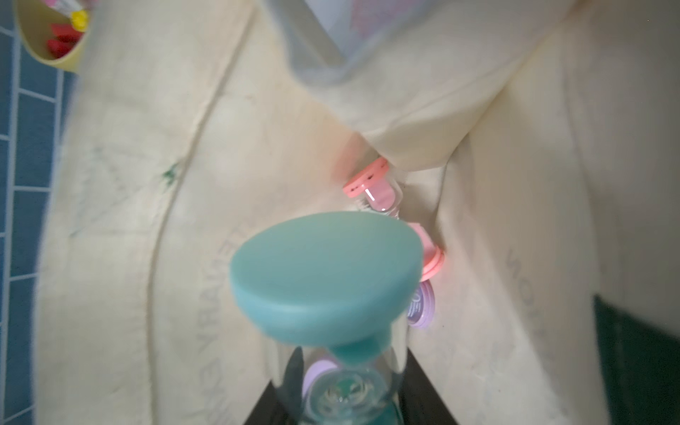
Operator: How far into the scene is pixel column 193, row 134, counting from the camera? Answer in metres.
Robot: 0.083 m.
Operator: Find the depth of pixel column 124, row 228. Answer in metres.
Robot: 0.091 m.
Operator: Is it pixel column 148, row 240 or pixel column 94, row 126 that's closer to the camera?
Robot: Pixel column 94, row 126.
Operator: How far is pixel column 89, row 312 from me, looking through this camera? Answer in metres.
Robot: 0.096 m.
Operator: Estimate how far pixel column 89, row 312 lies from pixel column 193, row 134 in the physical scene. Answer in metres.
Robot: 0.081 m.
